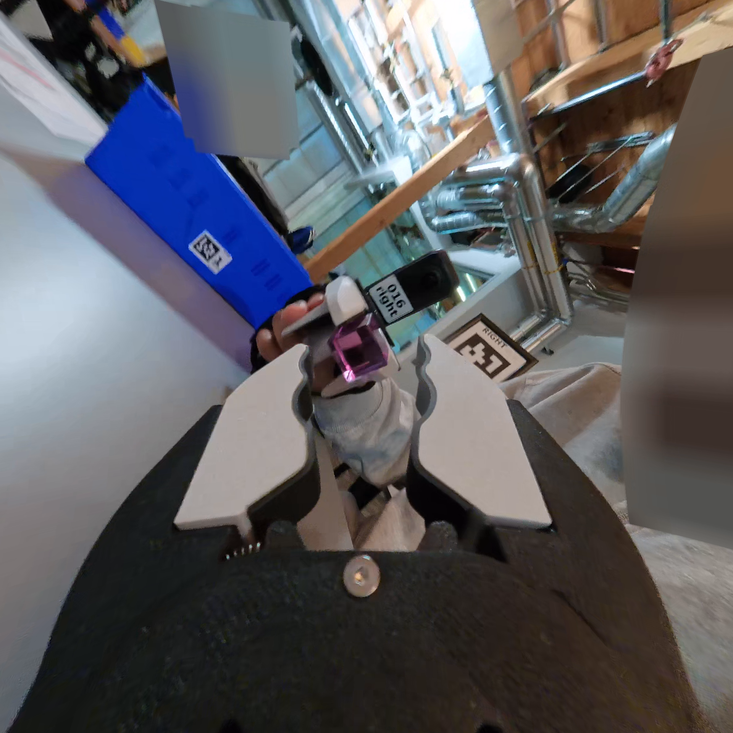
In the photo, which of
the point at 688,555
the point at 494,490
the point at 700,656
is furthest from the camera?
the point at 688,555

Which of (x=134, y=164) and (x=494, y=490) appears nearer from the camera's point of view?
(x=494, y=490)

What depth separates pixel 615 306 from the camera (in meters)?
2.99

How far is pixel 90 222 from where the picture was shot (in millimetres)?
244

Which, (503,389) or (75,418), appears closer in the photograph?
(75,418)

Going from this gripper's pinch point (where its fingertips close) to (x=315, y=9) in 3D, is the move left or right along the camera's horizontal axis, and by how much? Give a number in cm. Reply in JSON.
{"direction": "left", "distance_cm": 62.8}

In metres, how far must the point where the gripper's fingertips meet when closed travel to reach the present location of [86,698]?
0.12

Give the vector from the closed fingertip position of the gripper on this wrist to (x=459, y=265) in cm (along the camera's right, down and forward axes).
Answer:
(122.3, -132.3, 391.3)

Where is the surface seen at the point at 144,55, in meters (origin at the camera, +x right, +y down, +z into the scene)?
(-2.359, -3.294, 3.262)

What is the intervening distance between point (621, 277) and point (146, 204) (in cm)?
381.7

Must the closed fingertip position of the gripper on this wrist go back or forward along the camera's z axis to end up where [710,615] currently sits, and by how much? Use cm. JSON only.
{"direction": "forward", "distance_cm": 5.2}

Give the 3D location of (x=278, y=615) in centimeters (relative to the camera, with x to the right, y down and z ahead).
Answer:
(-1.3, 3.7, 4.6)

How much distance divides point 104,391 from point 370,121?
562.9 centimetres

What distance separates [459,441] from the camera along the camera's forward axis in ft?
0.26

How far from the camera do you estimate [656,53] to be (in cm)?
154.2

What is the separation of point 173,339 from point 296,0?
5808mm

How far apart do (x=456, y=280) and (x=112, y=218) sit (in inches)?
12.65

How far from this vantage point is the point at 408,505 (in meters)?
0.35

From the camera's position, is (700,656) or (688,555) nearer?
(700,656)

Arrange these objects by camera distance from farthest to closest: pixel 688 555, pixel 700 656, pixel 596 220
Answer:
pixel 596 220
pixel 688 555
pixel 700 656

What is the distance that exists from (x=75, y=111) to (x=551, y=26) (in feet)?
11.57

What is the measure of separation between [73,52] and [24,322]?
4266 millimetres

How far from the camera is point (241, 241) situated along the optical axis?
1.216 feet

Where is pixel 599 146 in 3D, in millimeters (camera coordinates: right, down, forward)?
(1972, -1866, 2607)

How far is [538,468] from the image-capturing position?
0.07 meters

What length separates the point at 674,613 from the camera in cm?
20.2

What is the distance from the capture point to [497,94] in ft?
7.34
